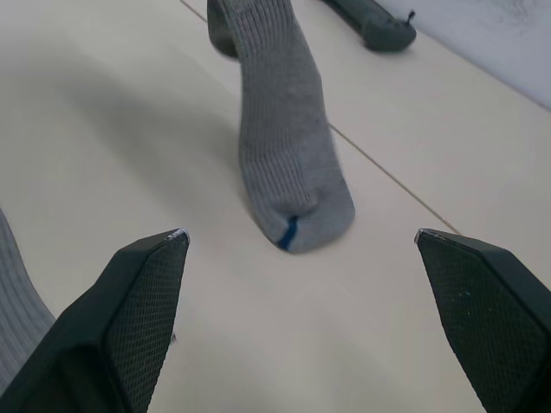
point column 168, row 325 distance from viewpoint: 0.086 metres
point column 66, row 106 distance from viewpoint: 0.244 metres
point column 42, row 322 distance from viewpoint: 0.153 metres
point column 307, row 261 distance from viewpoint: 0.213 metres
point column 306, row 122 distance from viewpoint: 0.214 metres
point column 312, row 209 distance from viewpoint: 0.229 metres
